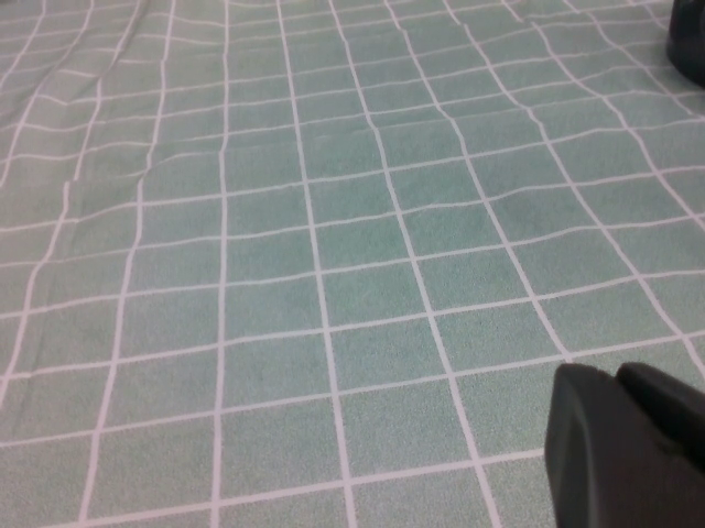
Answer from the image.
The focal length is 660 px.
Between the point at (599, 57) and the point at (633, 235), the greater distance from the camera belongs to the point at (599, 57).
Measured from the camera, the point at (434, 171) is 381 mm away.
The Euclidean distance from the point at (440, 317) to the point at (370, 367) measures 42 mm.
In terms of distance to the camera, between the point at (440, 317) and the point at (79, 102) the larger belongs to the point at (79, 102).
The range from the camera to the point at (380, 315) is 301 mm.
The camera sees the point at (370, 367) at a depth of 278 mm.
